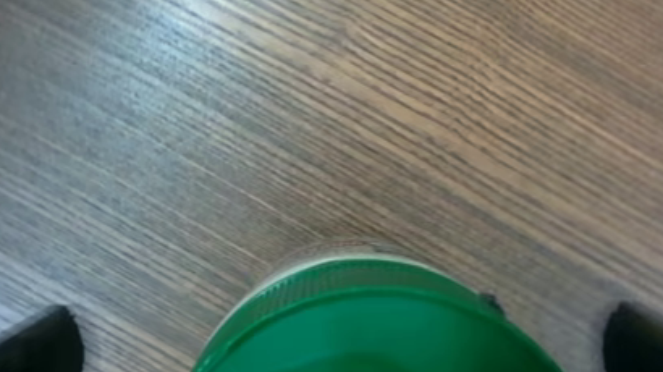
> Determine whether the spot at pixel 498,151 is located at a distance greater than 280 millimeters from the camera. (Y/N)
N.
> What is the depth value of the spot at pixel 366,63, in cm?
16.6 centimeters.
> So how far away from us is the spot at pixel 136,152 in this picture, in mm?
164 millimeters.
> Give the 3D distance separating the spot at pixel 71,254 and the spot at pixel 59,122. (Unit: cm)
4.1 centimeters.
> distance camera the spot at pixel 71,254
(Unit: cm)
16.2 centimeters.
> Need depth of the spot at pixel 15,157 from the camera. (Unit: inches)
6.4 inches.
